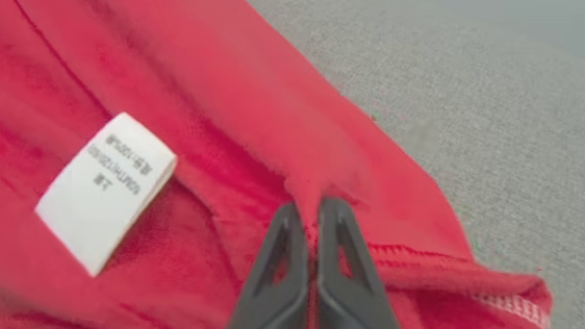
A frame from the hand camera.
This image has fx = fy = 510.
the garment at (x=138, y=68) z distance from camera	0.146 metres.
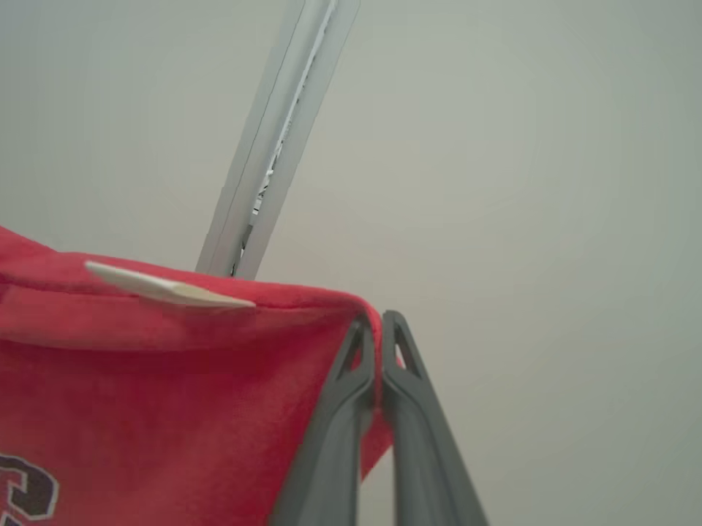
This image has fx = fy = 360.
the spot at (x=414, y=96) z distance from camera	0.396 metres.
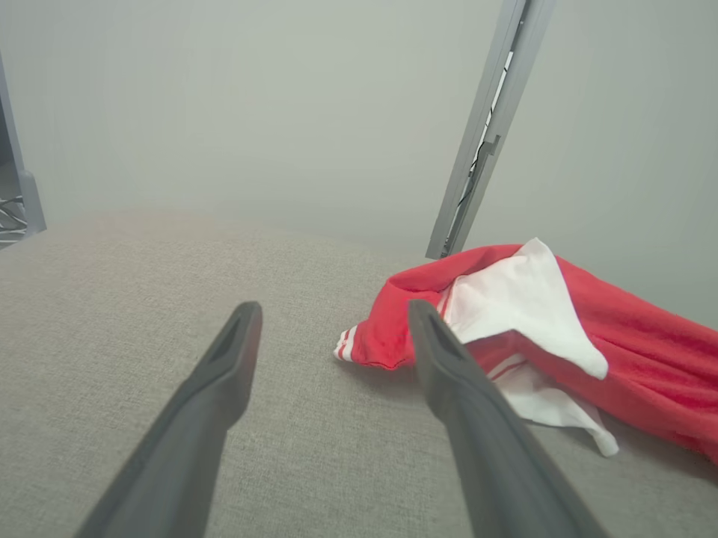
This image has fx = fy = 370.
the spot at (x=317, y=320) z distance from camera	0.310 metres.
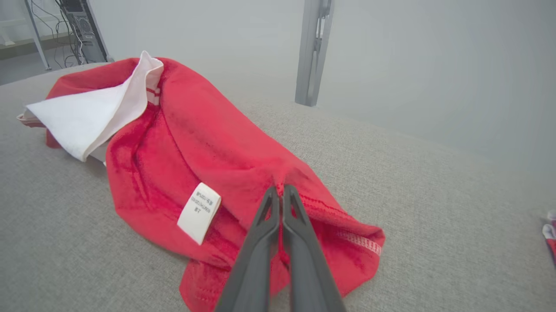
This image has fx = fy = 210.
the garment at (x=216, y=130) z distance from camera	0.162 metres.
